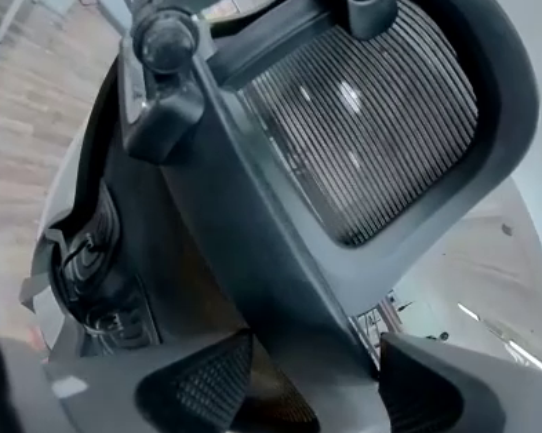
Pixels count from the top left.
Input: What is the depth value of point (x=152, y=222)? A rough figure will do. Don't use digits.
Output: two hundred thirty-nine millimetres
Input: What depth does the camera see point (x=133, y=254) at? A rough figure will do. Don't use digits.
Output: two hundred seventy-eight millimetres
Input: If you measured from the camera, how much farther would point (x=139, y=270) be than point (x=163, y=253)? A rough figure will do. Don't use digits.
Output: thirty-nine millimetres
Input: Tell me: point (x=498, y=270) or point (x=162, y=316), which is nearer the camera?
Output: point (x=162, y=316)
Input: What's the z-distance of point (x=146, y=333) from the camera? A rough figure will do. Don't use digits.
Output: two hundred eighty-five millimetres
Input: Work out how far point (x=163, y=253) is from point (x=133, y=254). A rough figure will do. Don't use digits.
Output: eighty-seven millimetres
